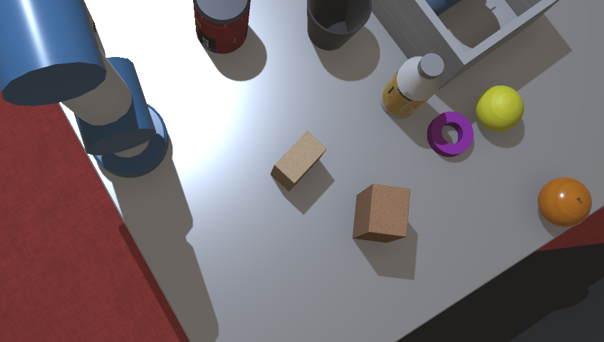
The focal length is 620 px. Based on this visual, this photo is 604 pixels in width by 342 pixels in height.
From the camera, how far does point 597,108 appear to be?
37.66 inches

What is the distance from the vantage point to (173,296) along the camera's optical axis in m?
0.82

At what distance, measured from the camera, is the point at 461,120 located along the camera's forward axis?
903mm

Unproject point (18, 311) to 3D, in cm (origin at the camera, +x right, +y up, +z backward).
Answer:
(-69.6, -34.3, -152.4)

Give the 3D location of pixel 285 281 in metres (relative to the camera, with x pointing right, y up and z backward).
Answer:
(-0.022, -0.151, -0.847)

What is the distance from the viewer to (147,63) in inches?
34.61

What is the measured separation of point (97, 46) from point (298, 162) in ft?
1.21

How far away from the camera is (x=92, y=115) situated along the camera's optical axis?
0.61 metres

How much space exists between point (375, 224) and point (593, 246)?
829mm

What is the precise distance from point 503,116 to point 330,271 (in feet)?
1.06

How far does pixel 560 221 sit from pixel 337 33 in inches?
15.92

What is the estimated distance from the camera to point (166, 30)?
0.89 m

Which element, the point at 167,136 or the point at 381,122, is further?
the point at 381,122

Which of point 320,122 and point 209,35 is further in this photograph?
point 320,122

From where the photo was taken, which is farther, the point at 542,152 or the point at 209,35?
the point at 542,152

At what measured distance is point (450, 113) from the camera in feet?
2.96

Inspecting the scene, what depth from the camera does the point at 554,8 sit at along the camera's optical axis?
3.214ft
